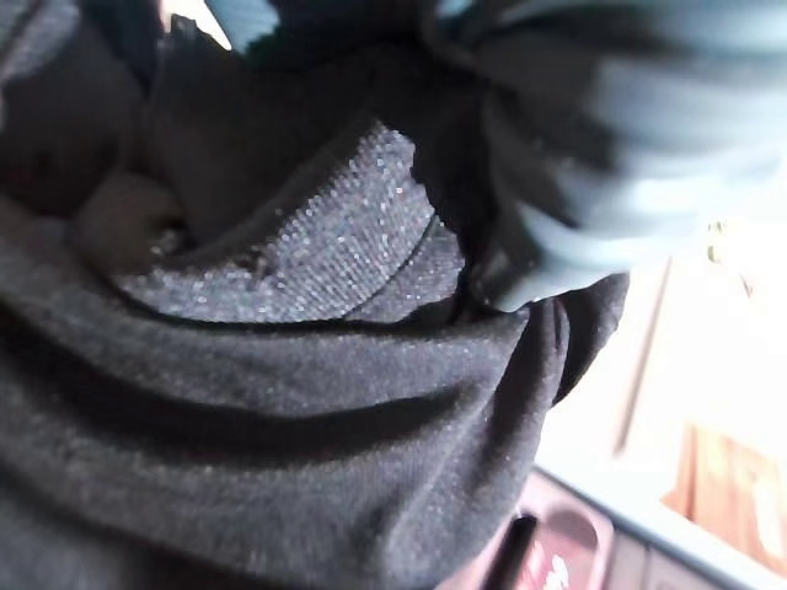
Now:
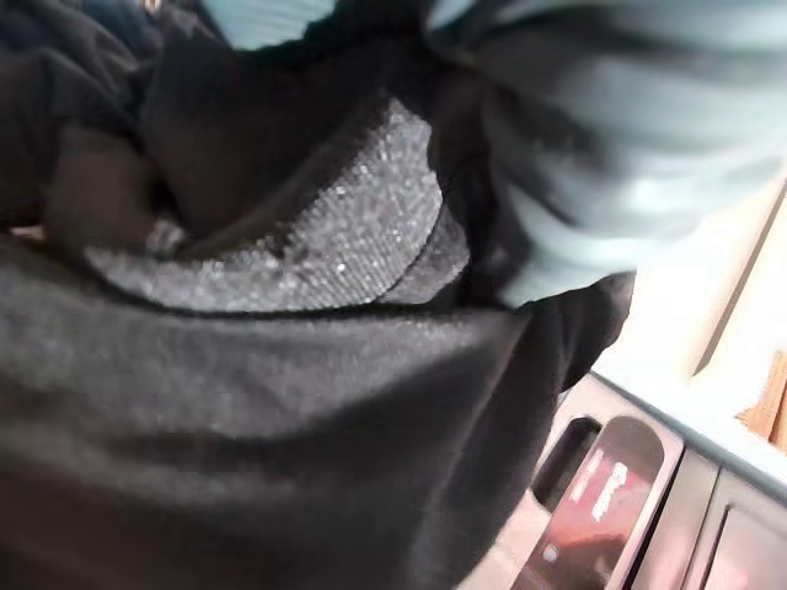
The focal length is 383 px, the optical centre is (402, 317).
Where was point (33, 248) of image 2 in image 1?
on the gripper
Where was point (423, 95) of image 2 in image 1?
moved
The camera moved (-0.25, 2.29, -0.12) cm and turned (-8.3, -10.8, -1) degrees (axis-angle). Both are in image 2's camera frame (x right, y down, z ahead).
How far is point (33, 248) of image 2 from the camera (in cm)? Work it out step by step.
Match in image 1: it moves with the camera, so can't triangulate
Estimated depth ~ 8.4 cm
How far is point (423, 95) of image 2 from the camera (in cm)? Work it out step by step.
Match in image 1: it moved, so can't triangulate
Estimated depth ~ 8.0 cm
